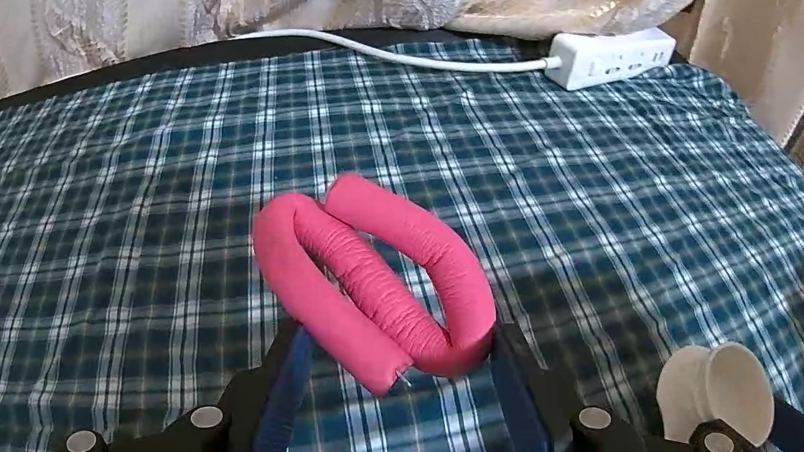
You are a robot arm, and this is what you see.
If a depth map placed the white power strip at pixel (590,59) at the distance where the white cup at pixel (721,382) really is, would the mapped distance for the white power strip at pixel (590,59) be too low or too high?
too low
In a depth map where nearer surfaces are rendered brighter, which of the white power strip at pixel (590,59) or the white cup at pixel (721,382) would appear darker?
the white power strip
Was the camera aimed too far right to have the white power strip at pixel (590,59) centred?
no
